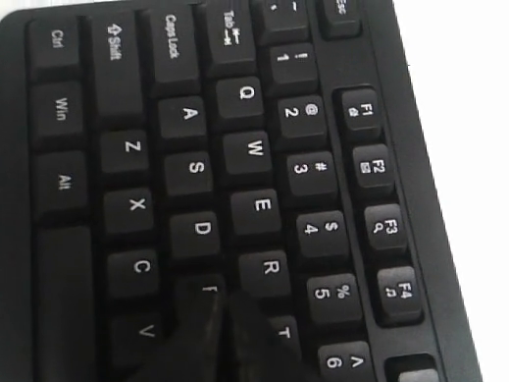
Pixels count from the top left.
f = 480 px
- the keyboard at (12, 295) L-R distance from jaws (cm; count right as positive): -6.2
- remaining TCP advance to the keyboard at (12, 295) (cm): 2.6
